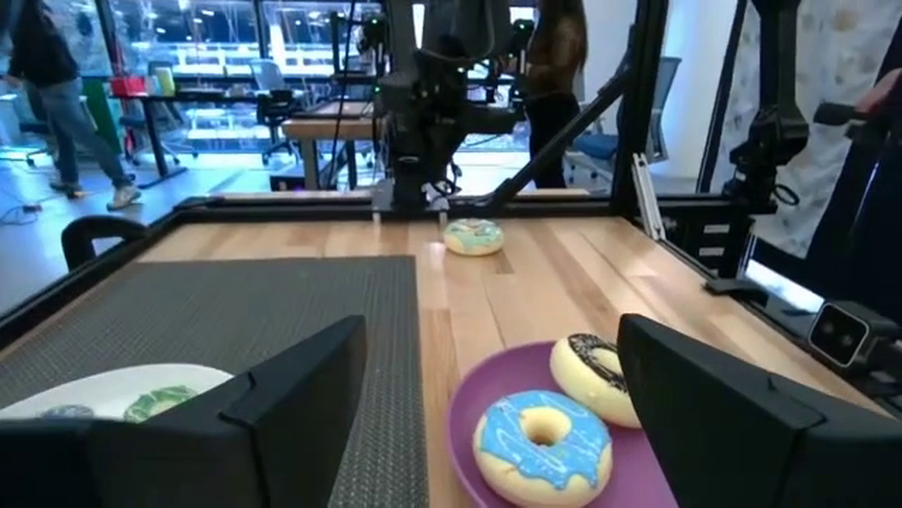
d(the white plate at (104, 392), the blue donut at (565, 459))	12.6 in.
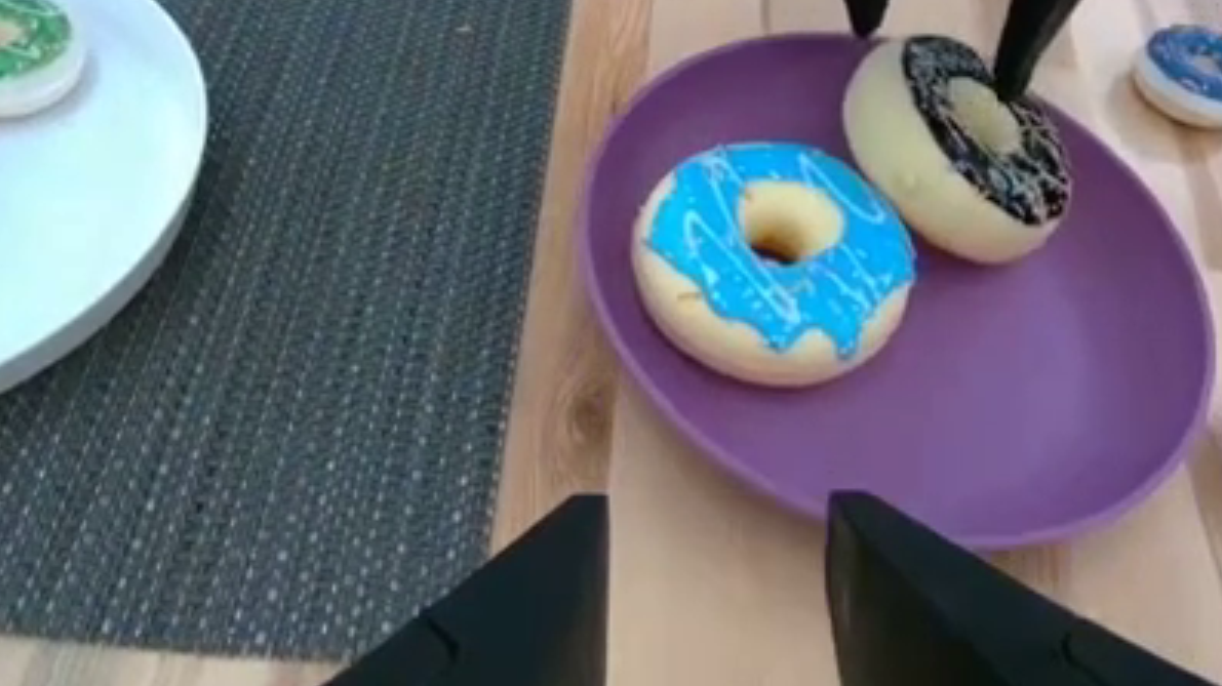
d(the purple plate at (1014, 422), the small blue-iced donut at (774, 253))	3.4 in.
